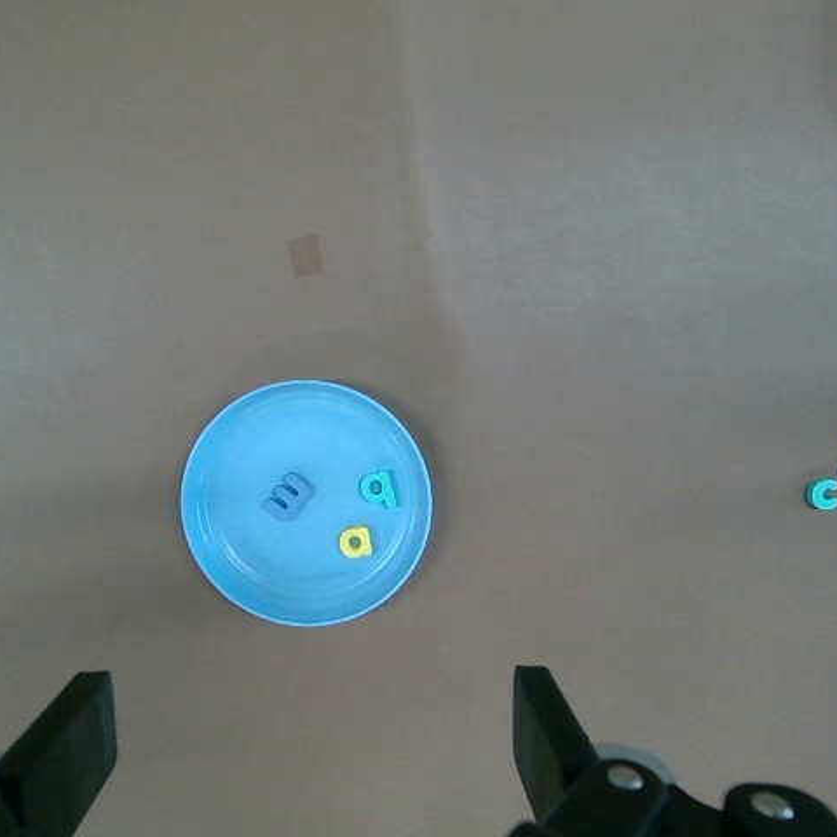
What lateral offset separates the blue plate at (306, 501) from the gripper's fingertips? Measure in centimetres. Close to 3.4 centimetres left.
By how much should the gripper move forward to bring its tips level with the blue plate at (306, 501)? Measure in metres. 0.385 metres in the pointing direction.
